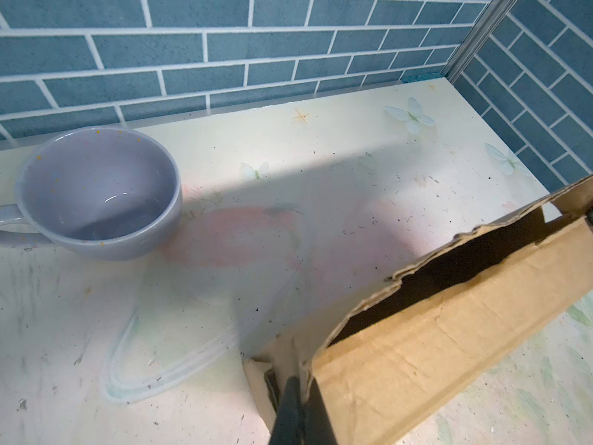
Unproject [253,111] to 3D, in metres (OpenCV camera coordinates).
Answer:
(-0.071, -0.168, 0.426)

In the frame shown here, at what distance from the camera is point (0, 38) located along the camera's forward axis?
10.30 inches

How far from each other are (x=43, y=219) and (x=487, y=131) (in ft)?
2.572

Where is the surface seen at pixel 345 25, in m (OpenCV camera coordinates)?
(0.083, -0.305, 0.442)

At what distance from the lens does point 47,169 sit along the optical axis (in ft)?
0.749

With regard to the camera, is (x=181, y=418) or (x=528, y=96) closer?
(x=181, y=418)

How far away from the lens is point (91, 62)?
1.017 ft

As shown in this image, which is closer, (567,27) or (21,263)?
(21,263)

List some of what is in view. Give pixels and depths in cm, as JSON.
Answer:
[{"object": "lilac cup", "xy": [100, 192], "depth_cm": 27.8}, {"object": "box", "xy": [434, 338], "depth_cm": 11.6}]

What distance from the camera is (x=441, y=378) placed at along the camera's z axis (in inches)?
4.42

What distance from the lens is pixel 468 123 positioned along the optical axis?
587 mm

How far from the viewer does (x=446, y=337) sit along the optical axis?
119mm

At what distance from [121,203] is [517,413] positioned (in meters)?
0.538

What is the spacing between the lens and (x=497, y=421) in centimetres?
28.1

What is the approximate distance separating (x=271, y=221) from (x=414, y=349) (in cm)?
24.7

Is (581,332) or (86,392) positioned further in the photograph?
(581,332)

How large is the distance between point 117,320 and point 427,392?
272mm

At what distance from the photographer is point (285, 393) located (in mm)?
80
